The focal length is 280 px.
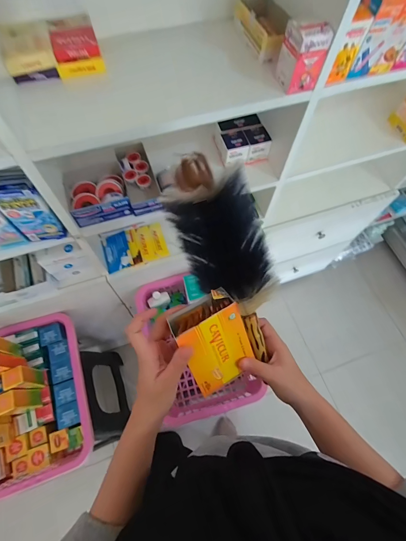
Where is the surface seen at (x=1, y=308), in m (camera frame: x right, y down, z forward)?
(-0.556, 0.105, 0.776)

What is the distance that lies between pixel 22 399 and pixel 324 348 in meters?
1.78

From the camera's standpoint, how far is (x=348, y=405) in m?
1.75

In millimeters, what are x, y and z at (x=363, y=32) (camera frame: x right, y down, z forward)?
(247, -366, 432)

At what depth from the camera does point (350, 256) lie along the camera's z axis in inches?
59.02

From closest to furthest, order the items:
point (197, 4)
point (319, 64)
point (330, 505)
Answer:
point (330, 505), point (319, 64), point (197, 4)

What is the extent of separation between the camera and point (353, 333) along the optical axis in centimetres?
176.2

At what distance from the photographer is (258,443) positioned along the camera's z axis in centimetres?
49.3

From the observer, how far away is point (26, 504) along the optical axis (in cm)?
122.6

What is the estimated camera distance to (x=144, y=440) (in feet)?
1.08

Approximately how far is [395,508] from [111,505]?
27.5 cm

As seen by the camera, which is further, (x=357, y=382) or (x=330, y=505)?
(x=357, y=382)

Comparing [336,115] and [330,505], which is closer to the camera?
[330,505]

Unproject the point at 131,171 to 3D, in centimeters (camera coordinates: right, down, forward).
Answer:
(-16.7, -23.0, 65.4)

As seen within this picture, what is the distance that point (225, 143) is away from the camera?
0.65 meters

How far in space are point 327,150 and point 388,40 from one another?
0.61 metres

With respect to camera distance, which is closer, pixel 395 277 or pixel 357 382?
pixel 395 277

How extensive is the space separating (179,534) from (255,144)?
679 mm

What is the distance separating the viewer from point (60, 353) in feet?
2.64

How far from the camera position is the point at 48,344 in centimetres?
82.2

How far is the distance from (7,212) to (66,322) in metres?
0.44

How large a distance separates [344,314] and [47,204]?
5.918 feet

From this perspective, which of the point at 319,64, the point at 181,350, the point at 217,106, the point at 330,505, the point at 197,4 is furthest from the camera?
the point at 197,4
